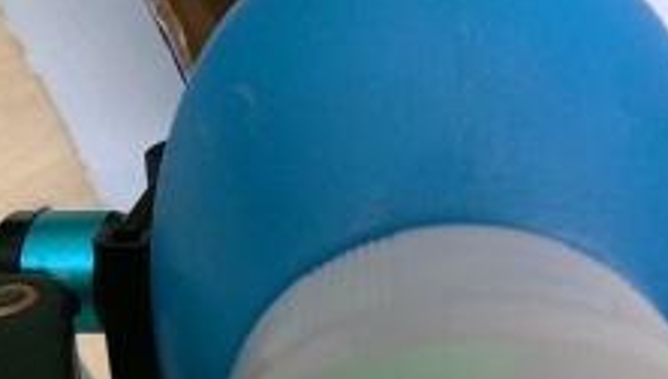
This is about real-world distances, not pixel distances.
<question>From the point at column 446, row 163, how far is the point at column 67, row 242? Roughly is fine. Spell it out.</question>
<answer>Six centimetres</answer>
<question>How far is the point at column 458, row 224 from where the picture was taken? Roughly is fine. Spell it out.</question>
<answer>Eight centimetres</answer>
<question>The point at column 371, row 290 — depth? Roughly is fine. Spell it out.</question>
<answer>Seven centimetres</answer>
